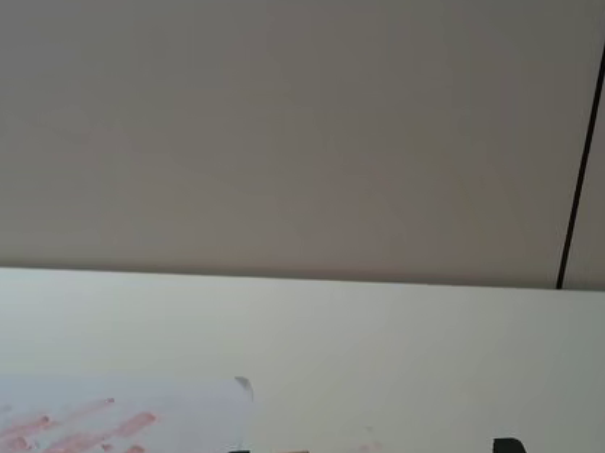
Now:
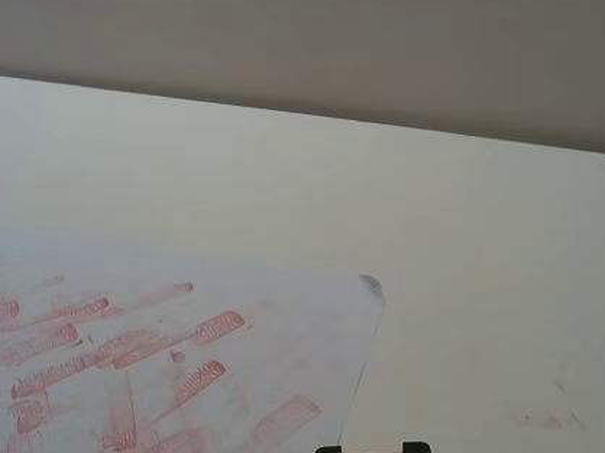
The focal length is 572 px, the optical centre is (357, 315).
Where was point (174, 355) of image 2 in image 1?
[104, 446]
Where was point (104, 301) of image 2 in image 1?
[45, 418]
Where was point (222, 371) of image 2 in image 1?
[141, 451]
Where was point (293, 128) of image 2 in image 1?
[177, 285]
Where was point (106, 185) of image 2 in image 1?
[35, 338]
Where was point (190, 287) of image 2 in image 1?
[111, 400]
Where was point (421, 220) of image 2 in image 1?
[274, 337]
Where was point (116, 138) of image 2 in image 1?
[39, 304]
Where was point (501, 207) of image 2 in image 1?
[327, 322]
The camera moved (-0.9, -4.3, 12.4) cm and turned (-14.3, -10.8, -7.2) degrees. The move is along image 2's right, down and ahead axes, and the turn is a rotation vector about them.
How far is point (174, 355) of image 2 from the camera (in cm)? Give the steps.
Match in image 1: (104, 446)
Lens distortion: small
Without the rotation = (104, 446) rotated by (14.3, 10.8, 7.2) degrees = (223, 274)
Parallax in y = 274 - 355 = -81 px
Pixels from centre = 274 - 315 = -41 px
Depth = (focal length * move down - pixels from centre * move ahead) / parallax = (572 * (-4.3) - (-41) * 12.4) / (-81) = (-2459.6 - (-508.4)) / (-81) = -1951.2 / (-81) = 24.1 cm
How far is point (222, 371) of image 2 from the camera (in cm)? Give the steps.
Match in image 1: (141, 451)
Lens distortion: small
Without the rotation = (141, 451) rotated by (14.3, 10.8, 7.2) degrees = (255, 283)
Parallax in y = 283 - 371 = -88 px
Pixels from centre = 283 - 315 = -32 px
Depth = (focal length * move down - pixels from centre * move ahead) / parallax = (572 * (-4.3) - (-32) * 12.4) / (-88) = (-2459.6 - (-396.8)) / (-88) = -2062.8 / (-88) = 23.4 cm
